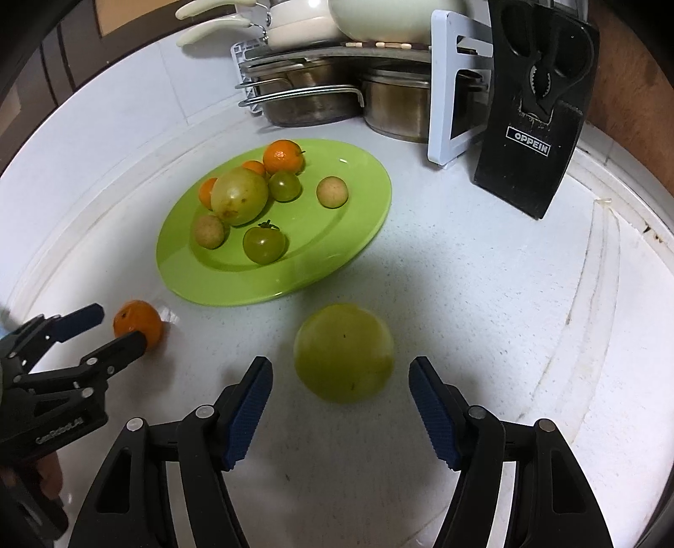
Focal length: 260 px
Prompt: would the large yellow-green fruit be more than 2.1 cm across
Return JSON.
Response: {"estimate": true}

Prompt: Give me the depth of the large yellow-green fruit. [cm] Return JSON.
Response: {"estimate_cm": 10.3}

